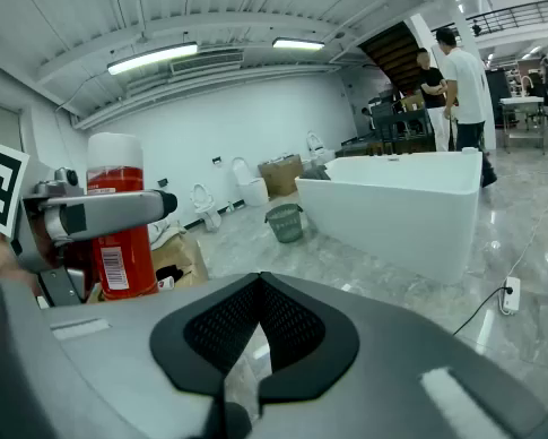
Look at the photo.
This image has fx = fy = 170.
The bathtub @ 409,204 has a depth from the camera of 0.77 meters.
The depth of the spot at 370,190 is 0.96 meters.
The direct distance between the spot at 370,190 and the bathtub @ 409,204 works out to 0.25 meters.
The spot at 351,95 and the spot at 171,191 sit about 5.82 meters from each other.
